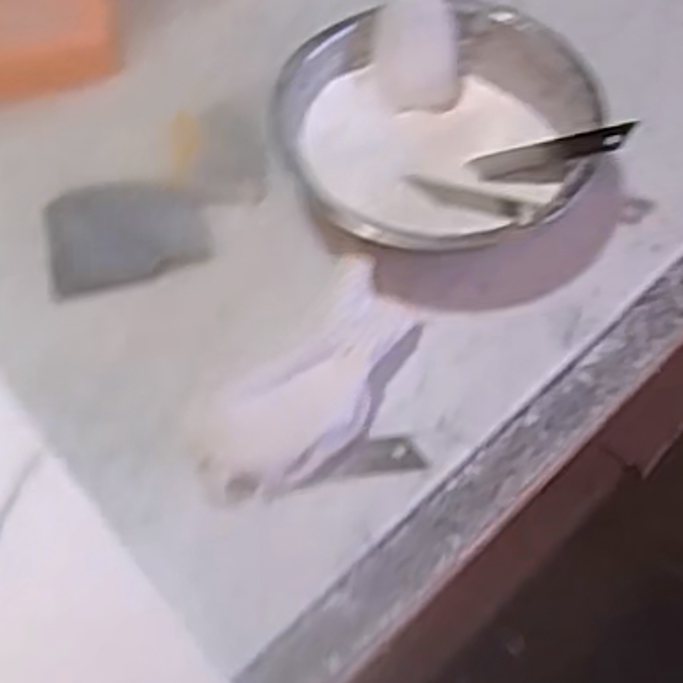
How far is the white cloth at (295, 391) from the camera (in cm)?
49.8
